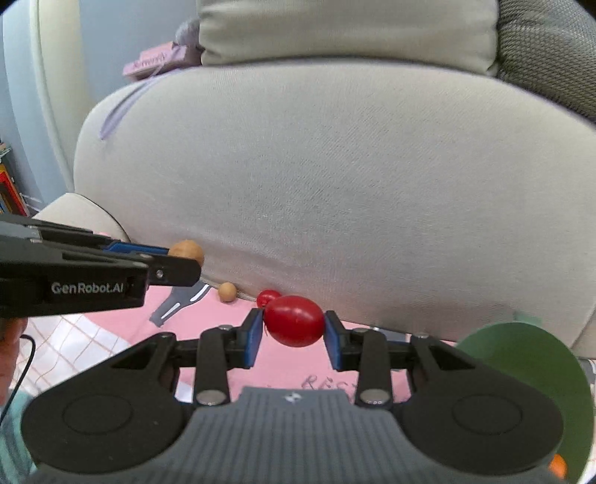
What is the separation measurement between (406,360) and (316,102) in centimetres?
24.5

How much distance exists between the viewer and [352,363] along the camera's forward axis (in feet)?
0.31

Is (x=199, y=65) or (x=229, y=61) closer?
(x=229, y=61)

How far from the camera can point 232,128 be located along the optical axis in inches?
10.95

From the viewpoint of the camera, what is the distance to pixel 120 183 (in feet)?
1.19

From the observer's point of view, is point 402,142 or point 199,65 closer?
point 402,142

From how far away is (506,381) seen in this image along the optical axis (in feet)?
0.17

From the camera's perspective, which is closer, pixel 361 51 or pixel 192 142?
pixel 361 51

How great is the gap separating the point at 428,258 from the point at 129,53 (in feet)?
2.64

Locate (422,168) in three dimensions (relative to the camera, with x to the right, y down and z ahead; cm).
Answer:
(11.4, -7.6, 22.8)

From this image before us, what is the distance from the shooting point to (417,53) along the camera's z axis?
220 millimetres

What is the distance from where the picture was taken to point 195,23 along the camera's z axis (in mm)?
304

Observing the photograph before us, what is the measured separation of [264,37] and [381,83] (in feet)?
0.50

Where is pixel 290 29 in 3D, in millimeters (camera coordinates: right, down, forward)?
(-9, -251, 238)

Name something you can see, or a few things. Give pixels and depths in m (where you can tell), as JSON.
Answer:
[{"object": "pink cloth", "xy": [209, 320]}, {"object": "red tomato", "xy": [294, 325], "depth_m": 0.129}, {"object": "grey cushion", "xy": [335, 186], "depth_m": 0.259}, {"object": "green bowl", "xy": [529, 357]}]

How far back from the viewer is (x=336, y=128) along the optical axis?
0.24 m

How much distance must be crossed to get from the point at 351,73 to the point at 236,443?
29.6 centimetres

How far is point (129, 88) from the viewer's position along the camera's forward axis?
13.64 inches
